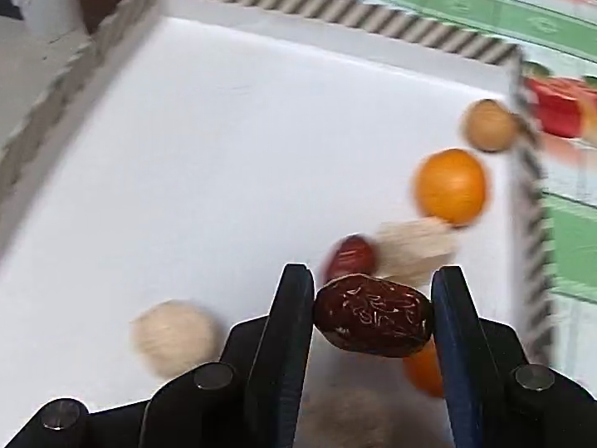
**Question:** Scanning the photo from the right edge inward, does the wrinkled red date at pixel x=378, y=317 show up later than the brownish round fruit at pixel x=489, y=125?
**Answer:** yes

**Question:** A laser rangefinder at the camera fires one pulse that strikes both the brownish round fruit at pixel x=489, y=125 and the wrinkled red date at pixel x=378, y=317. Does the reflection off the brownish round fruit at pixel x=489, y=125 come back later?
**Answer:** yes

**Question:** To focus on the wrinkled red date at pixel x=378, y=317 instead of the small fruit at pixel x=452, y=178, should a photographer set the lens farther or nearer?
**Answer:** nearer

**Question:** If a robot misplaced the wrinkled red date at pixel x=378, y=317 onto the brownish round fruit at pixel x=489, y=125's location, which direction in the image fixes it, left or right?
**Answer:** left

